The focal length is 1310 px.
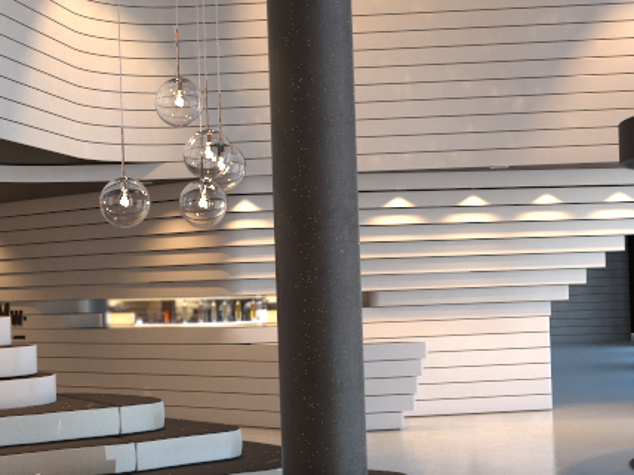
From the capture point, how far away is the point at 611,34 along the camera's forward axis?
1395cm

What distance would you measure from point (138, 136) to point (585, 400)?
6.74 meters

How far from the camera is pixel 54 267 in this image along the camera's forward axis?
52.2 ft

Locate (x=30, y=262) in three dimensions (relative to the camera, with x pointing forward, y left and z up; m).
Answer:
(16.16, 3.60, -0.31)

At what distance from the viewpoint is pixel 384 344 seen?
45.3 feet

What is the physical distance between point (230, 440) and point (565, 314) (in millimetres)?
23609

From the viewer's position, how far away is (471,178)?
47.4 feet

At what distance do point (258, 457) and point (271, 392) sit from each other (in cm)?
639

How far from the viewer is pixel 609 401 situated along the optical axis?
16.4 meters

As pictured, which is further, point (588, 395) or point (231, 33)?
point (588, 395)

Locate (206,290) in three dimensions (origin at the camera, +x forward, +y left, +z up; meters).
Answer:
(14.51, 1.23, -0.60)

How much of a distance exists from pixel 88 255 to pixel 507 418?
5.20m

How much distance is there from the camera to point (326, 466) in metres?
5.65

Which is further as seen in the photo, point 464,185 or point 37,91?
point 464,185

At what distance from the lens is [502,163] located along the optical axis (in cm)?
1383

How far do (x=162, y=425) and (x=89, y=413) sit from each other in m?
0.56

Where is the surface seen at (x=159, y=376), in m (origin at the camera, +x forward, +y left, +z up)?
(15.07, 1.83, -1.62)

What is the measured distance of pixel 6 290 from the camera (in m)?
16.5

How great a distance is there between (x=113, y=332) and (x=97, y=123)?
3.32m

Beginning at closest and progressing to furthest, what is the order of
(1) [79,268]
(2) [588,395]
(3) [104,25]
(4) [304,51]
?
(4) [304,51]
(3) [104,25]
(1) [79,268]
(2) [588,395]

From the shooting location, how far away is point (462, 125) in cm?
1382

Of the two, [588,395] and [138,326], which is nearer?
[138,326]

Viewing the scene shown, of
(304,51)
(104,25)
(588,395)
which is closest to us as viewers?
(304,51)
